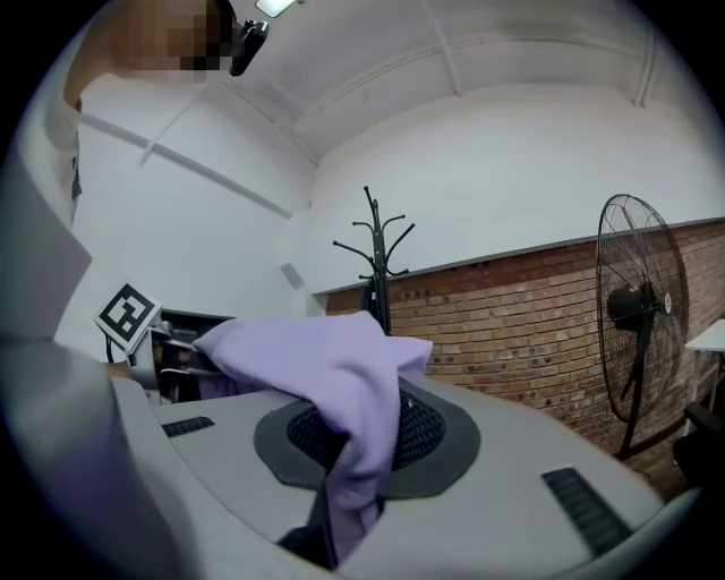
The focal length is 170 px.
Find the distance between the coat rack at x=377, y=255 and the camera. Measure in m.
Roughly 0.727 m.
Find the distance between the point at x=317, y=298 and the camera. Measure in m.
Roughly 1.391 m.
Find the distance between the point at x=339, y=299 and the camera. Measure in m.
Roughly 1.373 m.
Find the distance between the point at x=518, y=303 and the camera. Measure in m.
Roughly 0.738 m.
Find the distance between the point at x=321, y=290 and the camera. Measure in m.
Roughly 1.288 m.
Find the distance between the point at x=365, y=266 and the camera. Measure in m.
Roughly 1.120 m.
